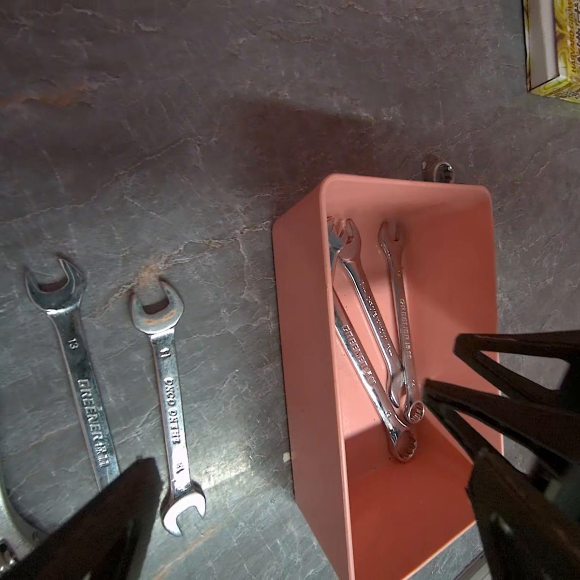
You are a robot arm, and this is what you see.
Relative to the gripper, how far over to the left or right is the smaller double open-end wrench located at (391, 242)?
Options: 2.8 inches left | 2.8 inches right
2.8 inches right
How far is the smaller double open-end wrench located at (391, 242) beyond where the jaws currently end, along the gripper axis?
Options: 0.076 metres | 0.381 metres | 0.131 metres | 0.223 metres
0.223 metres
